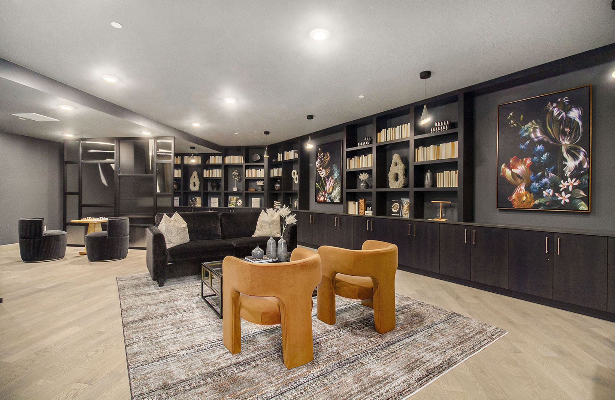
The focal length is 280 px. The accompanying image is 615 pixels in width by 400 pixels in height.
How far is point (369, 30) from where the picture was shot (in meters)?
2.67

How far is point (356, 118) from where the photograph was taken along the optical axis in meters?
5.71

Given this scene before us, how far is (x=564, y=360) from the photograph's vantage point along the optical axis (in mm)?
2102

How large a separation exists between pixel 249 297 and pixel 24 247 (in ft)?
17.9

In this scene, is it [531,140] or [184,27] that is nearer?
[184,27]

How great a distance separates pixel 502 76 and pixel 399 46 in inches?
67.7

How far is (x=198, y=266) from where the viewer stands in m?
4.23

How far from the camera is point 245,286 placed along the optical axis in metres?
1.95

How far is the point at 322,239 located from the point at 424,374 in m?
4.49

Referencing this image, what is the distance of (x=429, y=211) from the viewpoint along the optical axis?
4.82 meters

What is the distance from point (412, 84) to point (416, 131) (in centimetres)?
102

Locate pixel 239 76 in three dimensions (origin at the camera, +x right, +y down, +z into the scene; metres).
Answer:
(-0.90, -1.63, 3.72)

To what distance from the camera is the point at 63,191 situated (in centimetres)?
695

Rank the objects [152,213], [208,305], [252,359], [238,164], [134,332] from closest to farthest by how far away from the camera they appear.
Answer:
[252,359] < [134,332] < [208,305] < [152,213] < [238,164]

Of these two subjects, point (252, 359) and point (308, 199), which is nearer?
point (252, 359)

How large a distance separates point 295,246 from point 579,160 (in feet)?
13.5

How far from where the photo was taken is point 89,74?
12.0ft

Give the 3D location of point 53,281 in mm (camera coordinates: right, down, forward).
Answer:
(-3665, 1168, 4043)

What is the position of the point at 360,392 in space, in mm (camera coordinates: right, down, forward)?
(327, 1194, 1741)

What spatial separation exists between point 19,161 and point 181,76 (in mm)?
5740

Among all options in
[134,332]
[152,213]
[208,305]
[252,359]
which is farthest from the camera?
[152,213]

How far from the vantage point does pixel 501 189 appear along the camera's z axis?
12.8ft
